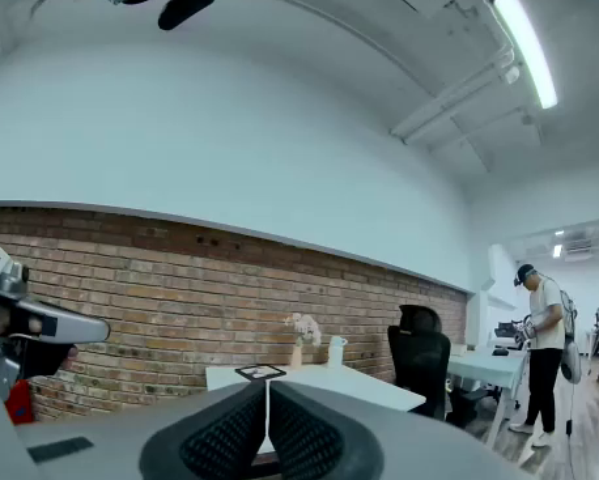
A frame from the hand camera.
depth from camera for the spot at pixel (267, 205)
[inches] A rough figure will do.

~38 in

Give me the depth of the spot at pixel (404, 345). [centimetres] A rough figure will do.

~107 cm

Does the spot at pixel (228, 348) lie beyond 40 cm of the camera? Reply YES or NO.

YES

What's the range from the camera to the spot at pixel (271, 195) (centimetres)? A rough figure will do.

~100 cm

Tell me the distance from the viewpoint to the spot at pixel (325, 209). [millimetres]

~1140 mm

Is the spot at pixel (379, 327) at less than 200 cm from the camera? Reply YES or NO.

YES

